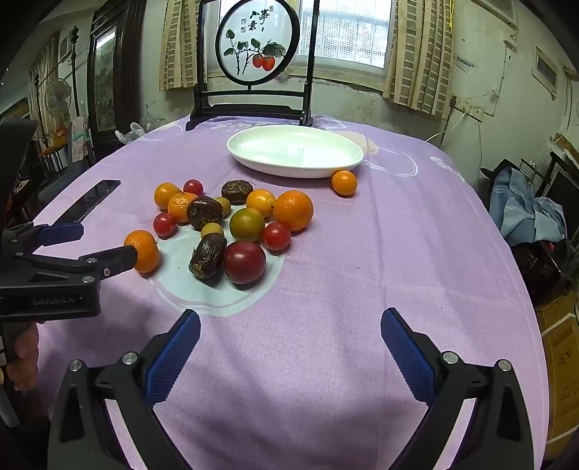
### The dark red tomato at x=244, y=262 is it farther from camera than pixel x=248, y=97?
No

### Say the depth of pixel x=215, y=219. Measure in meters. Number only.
0.241

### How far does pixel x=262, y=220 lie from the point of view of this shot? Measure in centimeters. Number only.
22.9

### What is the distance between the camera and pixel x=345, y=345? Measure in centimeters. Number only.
15.9

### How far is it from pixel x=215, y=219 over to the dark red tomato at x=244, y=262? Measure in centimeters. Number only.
8.5

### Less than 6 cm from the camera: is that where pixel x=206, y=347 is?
No

